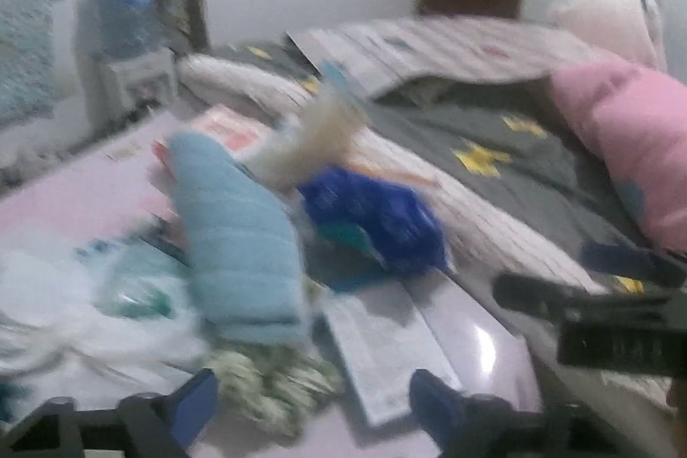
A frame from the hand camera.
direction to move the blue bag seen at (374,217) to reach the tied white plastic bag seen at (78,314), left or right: left
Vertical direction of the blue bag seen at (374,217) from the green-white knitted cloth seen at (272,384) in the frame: up
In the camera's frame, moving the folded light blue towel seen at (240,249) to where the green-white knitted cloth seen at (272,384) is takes 0.02 m to the right, 0.09 m down and 0.01 m back.
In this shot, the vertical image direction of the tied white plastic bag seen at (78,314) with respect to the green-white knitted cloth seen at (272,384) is up.
